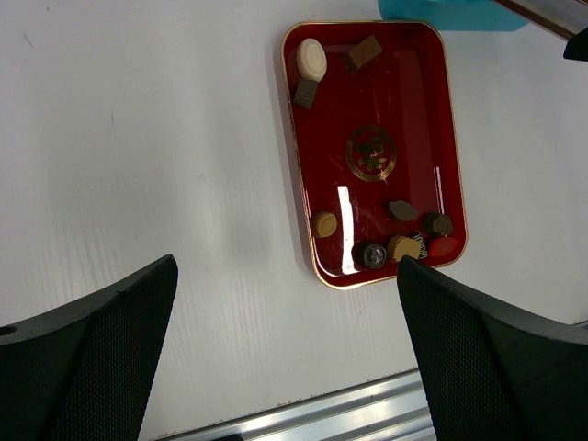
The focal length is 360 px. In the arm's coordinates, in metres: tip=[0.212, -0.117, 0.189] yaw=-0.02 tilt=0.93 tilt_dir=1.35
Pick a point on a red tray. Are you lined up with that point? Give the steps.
Red tray: at (413, 91)
Going straight down, the gripper lands at: (236, 247)
Gap right in the image ~ 0.176 m
Gap up in the image ~ 0.155 m
Image right, in the arm's axes = (cos(yaw), sin(yaw)) = (cos(-0.02), sin(-0.02)) = (1.000, -0.020)
Image up, in the arm's axes = (-sin(yaw), cos(yaw)) = (0.020, 1.000)
Move = gap right * image right + gap up * image up = 0.176 * (1.000, -0.020) + 0.155 * (0.020, 1.000) = (0.179, 0.151) m
Target = tip + move = (0.212, -0.117) + (0.179, 0.151) = (0.391, 0.034) m
Distance to move = sqrt(0.179**2 + 0.151**2) = 0.234 m
Lined up (within 0.02 m)? 0.234 >= 0.02, so no
